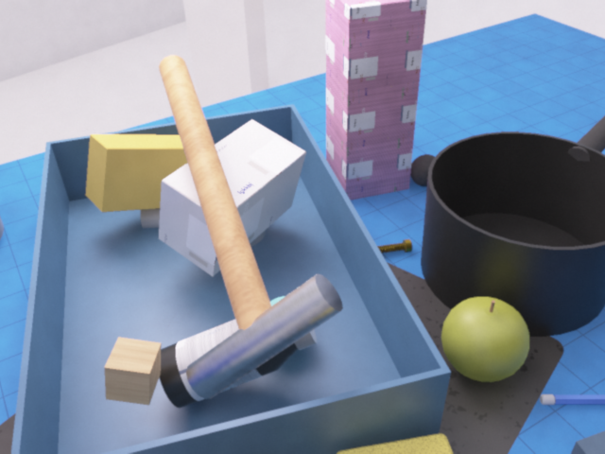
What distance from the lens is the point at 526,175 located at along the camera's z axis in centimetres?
58.7

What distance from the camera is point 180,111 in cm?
50.3

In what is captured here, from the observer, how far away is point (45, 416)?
1.338 ft

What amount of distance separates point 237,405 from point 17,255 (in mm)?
292

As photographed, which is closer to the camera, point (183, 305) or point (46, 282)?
point (46, 282)

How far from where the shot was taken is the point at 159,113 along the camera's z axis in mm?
2291

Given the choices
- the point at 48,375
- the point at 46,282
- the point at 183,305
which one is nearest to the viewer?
the point at 48,375

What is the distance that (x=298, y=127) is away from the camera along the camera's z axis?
2.117ft

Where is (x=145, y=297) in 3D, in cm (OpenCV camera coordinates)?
(-13.9, 6.2, 53.8)

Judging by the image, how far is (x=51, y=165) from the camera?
59.7cm

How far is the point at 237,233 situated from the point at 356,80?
22.1cm

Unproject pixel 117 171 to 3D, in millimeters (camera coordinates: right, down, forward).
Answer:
(-169, -50, 554)

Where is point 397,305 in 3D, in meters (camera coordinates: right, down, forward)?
(0.068, 0.056, 0.438)

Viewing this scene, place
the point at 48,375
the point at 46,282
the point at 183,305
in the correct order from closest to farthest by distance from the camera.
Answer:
the point at 48,375 < the point at 46,282 < the point at 183,305

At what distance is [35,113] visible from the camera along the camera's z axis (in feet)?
7.611

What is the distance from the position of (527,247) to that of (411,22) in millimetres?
235

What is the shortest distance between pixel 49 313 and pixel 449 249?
0.320m

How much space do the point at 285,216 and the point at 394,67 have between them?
182mm

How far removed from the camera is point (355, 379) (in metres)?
0.462

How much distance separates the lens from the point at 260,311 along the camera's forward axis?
38.6 centimetres

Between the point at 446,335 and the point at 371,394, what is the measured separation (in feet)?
0.346

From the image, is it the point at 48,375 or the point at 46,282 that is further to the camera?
the point at 46,282
